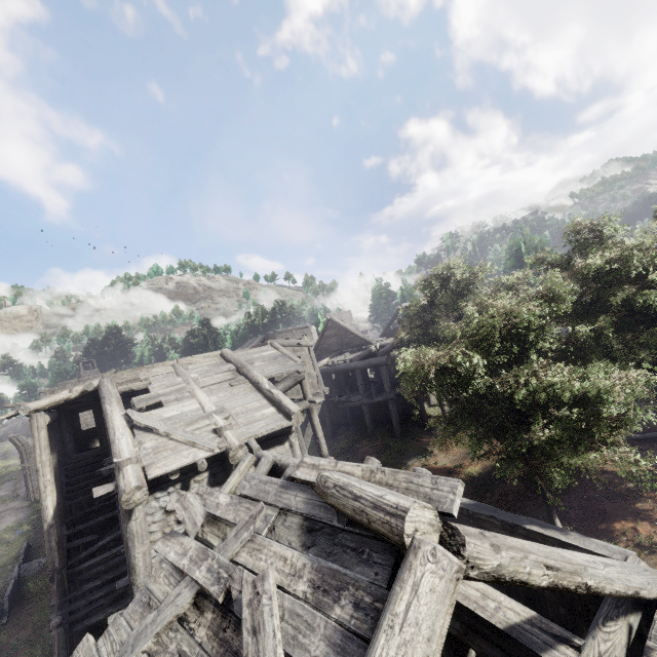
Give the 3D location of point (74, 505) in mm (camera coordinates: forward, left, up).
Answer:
(14688, 11360, -7917)

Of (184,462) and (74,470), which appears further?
(74,470)

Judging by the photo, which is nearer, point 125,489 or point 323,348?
point 125,489

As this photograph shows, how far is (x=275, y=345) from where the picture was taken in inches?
634

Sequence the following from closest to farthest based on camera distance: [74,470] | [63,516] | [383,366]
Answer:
[63,516], [74,470], [383,366]

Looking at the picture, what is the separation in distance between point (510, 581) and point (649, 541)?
9315 mm

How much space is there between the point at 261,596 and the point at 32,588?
25117 mm

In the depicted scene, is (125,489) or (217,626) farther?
(125,489)

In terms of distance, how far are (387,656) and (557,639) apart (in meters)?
4.28

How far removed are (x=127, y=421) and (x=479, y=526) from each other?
1025cm

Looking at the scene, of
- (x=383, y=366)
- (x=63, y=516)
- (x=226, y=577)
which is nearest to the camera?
(x=226, y=577)

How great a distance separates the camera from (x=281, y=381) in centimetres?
1395

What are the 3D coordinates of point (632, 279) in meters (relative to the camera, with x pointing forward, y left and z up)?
(9.05, -8.39, 1.34)

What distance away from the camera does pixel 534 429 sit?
8547 millimetres

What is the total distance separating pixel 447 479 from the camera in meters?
3.53

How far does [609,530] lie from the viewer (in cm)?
947

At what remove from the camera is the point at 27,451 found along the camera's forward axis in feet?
108

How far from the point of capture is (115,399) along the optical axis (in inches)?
437

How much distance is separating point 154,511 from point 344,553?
7097 millimetres

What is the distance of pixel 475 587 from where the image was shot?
5.82 m

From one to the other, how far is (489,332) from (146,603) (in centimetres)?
883

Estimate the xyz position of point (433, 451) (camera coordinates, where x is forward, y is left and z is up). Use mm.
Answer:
(18312, -5866, -6839)

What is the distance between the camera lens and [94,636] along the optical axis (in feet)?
47.0
